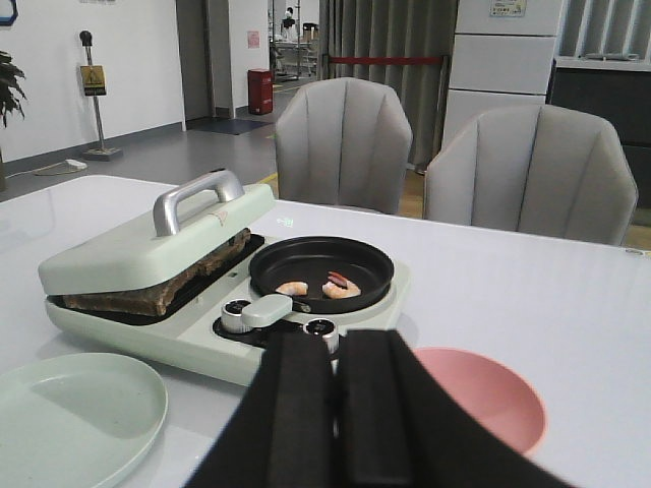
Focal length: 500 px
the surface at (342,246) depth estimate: 24.9 inches
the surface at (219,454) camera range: 2.8 inches
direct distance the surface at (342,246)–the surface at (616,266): 17.4 inches
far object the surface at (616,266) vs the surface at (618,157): the surface at (618,157)
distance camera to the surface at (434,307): 25.3 inches
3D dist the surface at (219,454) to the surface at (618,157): 50.3 inches
